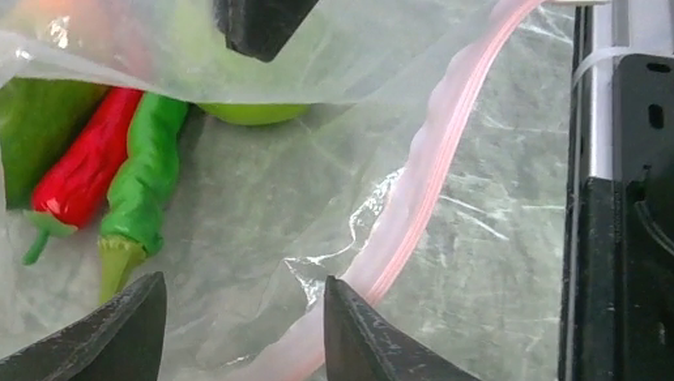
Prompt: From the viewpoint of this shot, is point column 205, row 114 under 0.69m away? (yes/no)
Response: yes

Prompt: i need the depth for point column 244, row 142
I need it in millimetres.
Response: 285mm or so.

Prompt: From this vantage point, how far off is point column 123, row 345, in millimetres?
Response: I'd estimate 98mm.

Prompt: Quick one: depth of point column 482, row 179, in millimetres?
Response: Roughly 274mm from the viewpoint.

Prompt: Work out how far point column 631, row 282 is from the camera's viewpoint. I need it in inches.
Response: 9.1in.

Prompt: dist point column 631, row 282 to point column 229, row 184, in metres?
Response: About 0.174m apart.

